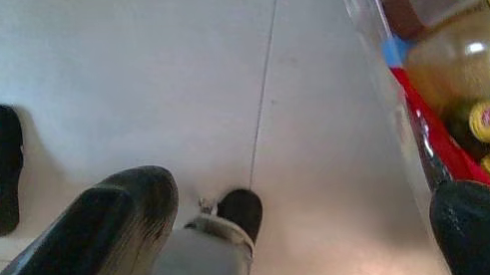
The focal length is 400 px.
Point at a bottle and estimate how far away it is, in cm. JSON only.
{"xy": [474, 61], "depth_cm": 30.6}
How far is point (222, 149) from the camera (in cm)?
63.4
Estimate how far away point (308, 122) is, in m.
0.639
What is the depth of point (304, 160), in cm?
64.1
